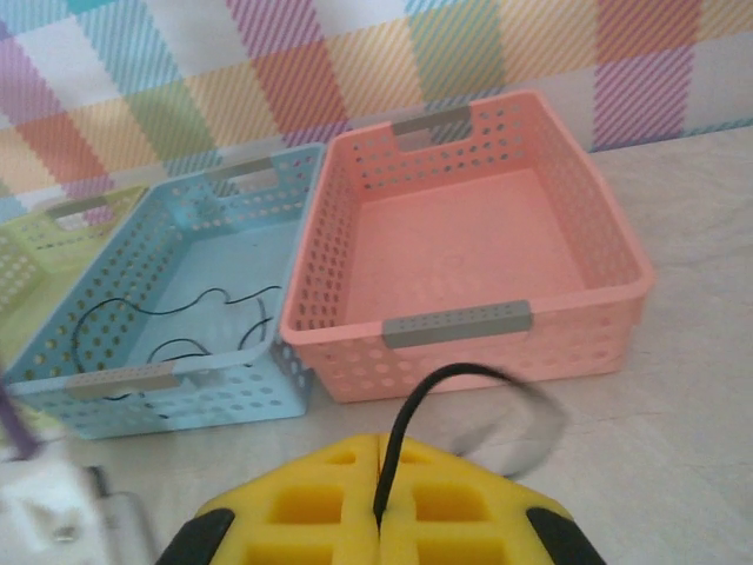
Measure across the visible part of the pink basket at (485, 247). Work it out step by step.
Physical size ≈ 21.1 cm
Edge pixels: (297, 262), (627, 224)
Size in pixels = √((627 − 297)² + (262 − 224)²) = 332 px
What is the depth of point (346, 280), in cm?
41.5
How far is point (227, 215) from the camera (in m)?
0.54
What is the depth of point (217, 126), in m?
0.56
